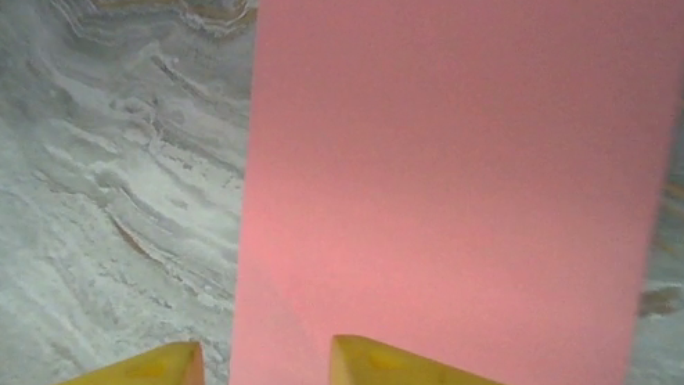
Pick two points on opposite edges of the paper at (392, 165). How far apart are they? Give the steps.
Actual span ≈ 9.9 cm
Opposite edges: (248, 154), (660, 186)
Span in the image = √((660 − 248)² + (186 − 154)²) = 413 px
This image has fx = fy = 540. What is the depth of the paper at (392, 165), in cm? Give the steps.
Depth = focal length × actual span / span in the image = 540 × 9.9 / 413 = 12.9 cm
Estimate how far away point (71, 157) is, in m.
0.188
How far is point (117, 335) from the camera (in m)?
0.187
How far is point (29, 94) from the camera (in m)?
0.194
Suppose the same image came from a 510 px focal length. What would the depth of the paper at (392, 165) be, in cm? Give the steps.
Depth = focal length × actual span / span in the image = 510 × 9.9 / 413 = 12.2 cm
